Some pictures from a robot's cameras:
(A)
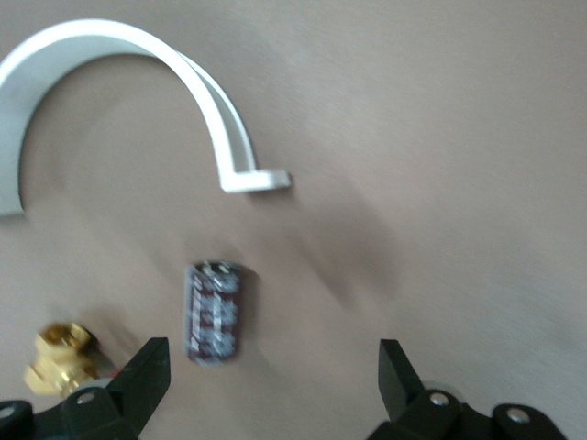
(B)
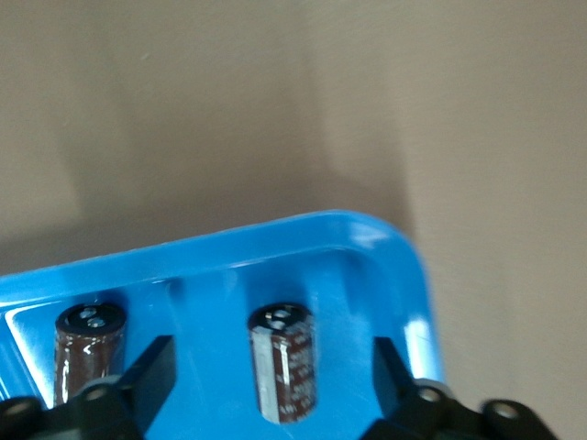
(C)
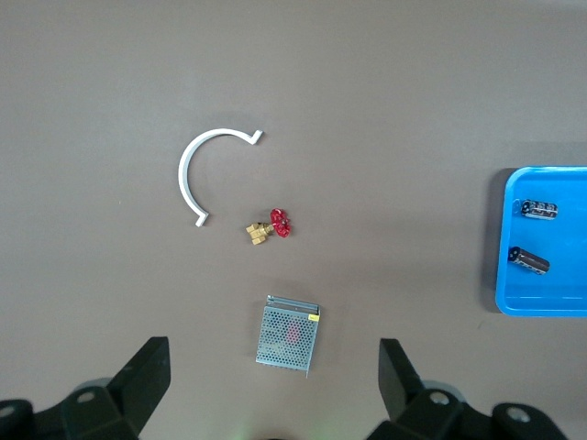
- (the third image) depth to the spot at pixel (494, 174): 62.0 centimeters.
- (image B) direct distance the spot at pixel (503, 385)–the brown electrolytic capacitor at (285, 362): 11.2 centimeters.
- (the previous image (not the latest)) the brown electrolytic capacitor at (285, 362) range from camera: 15.8 centimeters.
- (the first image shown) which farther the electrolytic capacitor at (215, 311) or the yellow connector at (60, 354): The yellow connector.
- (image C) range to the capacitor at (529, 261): 61.0 centimeters.
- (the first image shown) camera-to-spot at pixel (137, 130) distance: 19.6 centimeters.
